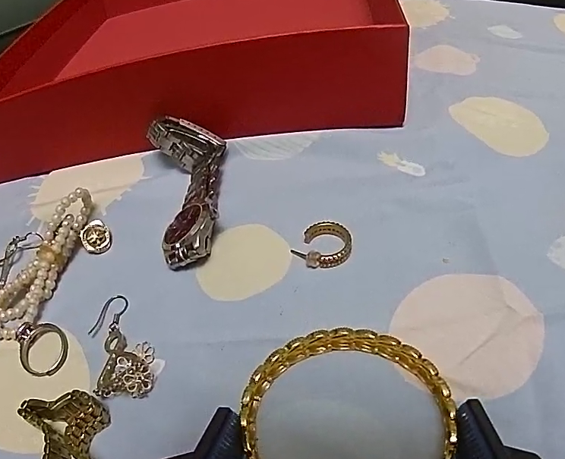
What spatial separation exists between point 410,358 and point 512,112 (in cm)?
14.2

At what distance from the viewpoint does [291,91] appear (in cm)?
19.2

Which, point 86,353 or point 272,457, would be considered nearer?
point 272,457

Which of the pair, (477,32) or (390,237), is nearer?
(390,237)

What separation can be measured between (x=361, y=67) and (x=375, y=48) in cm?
1.1

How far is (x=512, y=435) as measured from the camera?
106 mm

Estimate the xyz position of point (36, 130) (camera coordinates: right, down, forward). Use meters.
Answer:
(-0.122, -0.052, 0.205)

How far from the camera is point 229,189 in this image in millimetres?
191

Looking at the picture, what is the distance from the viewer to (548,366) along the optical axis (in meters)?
0.116

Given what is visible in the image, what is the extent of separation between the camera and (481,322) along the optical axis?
131mm

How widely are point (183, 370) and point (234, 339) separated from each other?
1.9 cm

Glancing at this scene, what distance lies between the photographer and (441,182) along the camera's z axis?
6.88 inches

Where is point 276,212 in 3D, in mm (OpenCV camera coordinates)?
(-2, -7, 177)

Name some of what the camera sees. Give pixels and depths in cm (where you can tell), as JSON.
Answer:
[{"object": "gold cuff bangle", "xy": [348, 427]}, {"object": "small hoop earring", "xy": [327, 243]}, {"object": "silver watch", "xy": [193, 202], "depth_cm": 18.1}]

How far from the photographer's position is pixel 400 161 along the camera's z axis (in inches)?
7.31

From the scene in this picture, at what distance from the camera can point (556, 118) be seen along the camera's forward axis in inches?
7.71

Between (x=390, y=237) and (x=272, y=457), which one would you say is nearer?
(x=272, y=457)

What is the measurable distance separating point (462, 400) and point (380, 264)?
5.4 centimetres
